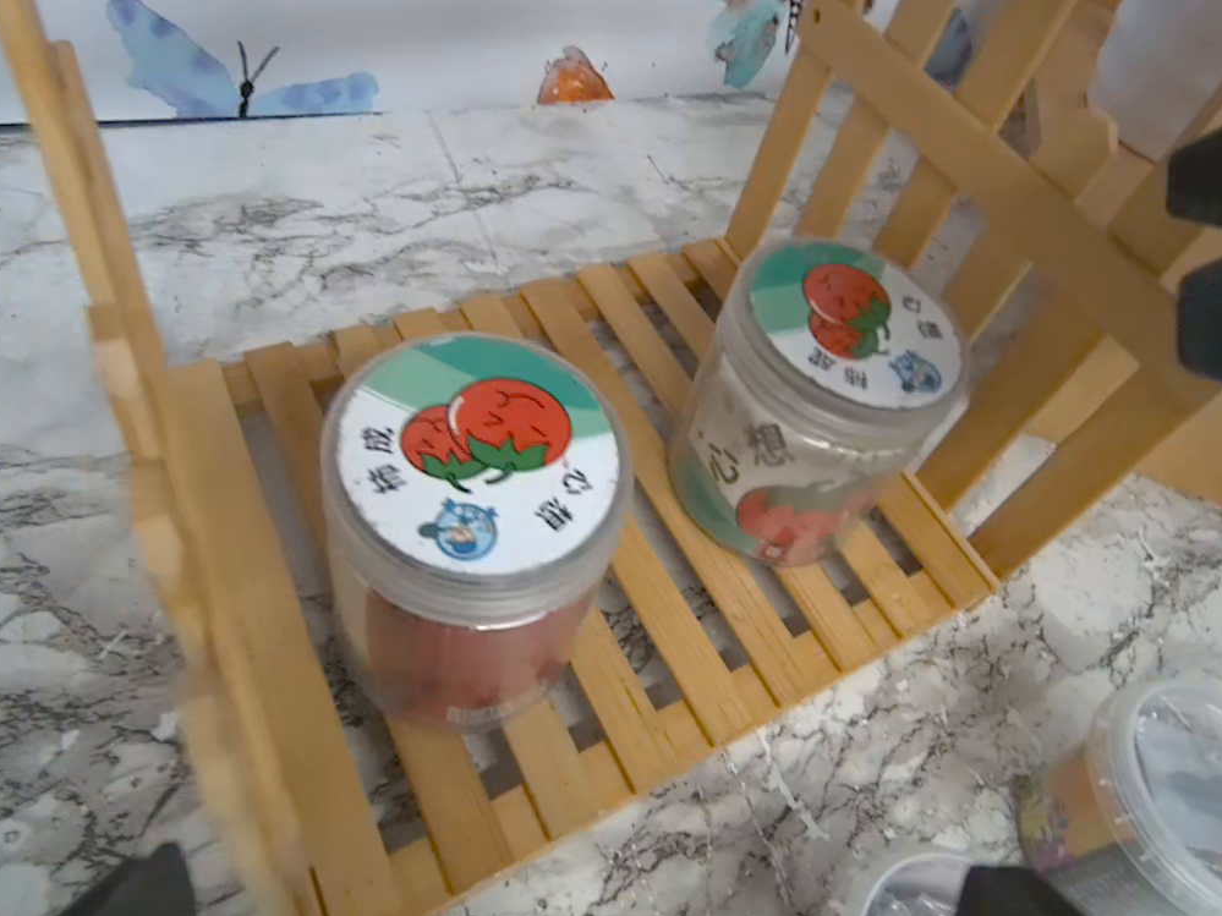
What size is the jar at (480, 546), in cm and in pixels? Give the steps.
Real size ≈ 11.1 cm
Edge pixels: (465, 335), (494, 722)
Apparent size = sqrt((494 - 465)^2 + (722 - 335)^2) = 388 px
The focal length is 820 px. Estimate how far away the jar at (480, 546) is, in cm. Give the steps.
Distance = focal length * real size / apparent size = 820 * 11.1 / 388 = 23.5 cm
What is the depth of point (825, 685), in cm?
29.8
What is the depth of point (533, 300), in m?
0.388
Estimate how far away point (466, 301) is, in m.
0.379
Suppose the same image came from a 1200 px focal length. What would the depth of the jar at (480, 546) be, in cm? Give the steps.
Distance = focal length * real size / apparent size = 1200 * 11.1 / 388 = 34.3 cm
